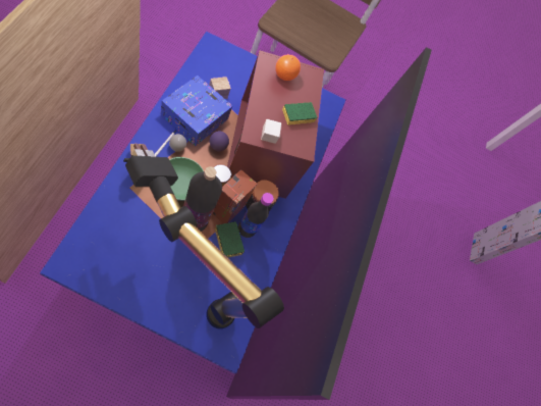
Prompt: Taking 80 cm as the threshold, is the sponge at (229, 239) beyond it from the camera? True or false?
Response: True

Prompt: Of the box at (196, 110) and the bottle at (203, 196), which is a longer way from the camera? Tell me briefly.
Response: Probably the box.

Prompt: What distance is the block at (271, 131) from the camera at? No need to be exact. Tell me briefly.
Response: Approximately 117 cm.

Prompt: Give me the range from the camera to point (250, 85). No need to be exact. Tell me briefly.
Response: Estimated at 146 cm.

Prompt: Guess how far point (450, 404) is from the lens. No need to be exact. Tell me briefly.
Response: Maybe 199 cm.

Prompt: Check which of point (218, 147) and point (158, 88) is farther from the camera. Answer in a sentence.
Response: My answer is point (158, 88).

